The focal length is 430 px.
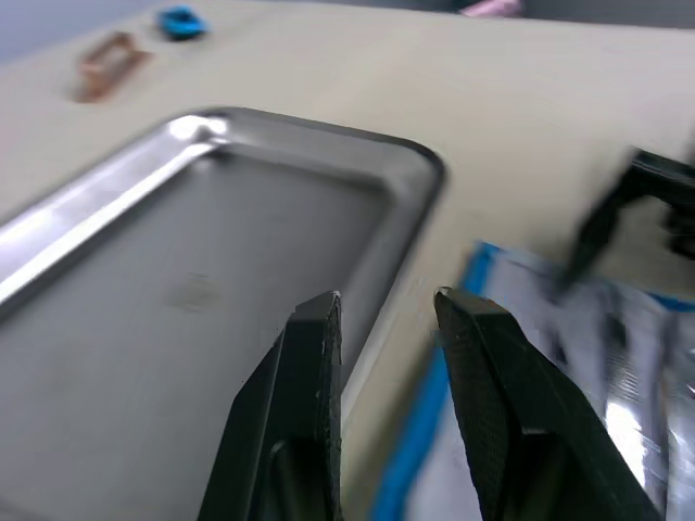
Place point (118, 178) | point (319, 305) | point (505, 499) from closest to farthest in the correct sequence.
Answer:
point (505, 499), point (319, 305), point (118, 178)

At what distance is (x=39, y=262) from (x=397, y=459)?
0.729ft

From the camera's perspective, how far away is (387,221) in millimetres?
257

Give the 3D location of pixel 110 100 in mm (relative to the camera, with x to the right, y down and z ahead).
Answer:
(-241, -163, 428)

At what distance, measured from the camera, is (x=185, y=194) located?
29.7cm

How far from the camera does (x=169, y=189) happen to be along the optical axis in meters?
0.303

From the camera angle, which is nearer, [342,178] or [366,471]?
[366,471]

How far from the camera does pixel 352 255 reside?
0.789 feet

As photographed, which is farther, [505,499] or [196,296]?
[196,296]

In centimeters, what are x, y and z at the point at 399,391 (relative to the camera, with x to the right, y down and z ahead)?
(2.1, 5.4, 17.7)

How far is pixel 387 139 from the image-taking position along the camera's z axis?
0.294 meters

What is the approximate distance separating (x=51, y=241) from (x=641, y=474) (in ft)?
1.004

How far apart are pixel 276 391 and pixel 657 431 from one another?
165 mm

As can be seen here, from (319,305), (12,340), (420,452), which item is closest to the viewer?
(319,305)

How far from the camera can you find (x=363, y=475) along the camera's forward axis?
15.5cm

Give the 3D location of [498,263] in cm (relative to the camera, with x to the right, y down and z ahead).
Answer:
(8.0, 0.1, 22.7)

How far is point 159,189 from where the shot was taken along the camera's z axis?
0.301 meters

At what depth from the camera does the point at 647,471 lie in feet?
0.489

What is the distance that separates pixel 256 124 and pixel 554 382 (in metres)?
0.308

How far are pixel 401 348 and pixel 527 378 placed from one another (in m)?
0.128

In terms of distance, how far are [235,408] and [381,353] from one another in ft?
0.429

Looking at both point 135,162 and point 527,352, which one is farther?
point 135,162

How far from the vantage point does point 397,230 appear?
0.245 m
